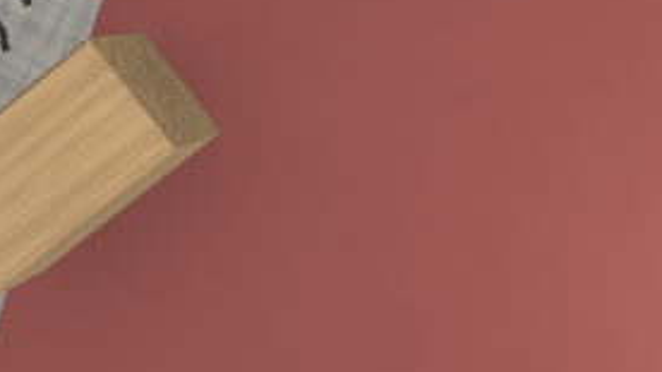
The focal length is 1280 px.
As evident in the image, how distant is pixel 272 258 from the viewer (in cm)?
30.4

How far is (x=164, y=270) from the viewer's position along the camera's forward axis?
309 mm

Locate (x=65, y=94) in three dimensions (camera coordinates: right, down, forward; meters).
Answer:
(-0.053, -0.018, 0.269)

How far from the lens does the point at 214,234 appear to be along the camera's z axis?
30.5 centimetres

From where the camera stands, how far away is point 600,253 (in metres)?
0.289

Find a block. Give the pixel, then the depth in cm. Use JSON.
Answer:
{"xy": [56, 164], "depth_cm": 27.2}

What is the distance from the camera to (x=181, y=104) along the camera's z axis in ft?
0.949

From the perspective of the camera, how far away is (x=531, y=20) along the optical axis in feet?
0.933

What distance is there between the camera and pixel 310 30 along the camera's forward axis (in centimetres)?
29.4

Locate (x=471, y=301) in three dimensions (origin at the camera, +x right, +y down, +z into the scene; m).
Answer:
(0.033, 0.027, 0.296)

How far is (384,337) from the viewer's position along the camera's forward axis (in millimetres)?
302
